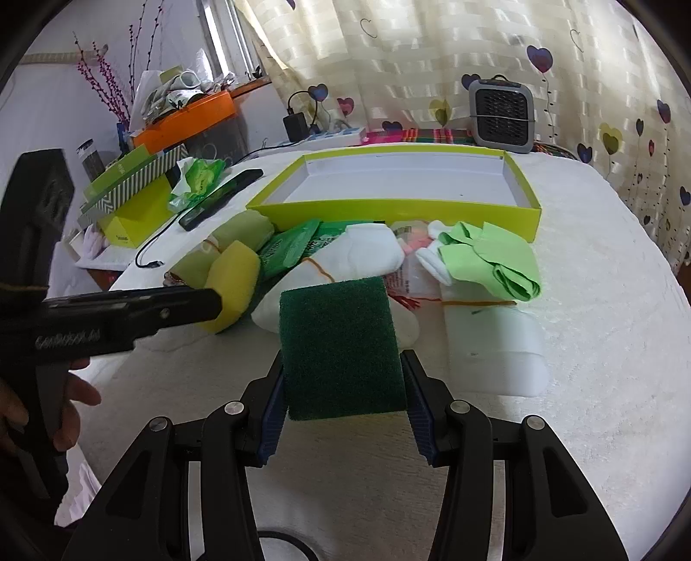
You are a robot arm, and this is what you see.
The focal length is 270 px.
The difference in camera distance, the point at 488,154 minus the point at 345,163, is -3.0 inches.
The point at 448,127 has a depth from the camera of 19.0 inches.
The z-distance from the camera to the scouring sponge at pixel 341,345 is 3.8 inches.
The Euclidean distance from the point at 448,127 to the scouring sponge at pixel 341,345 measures 23.4 inches.
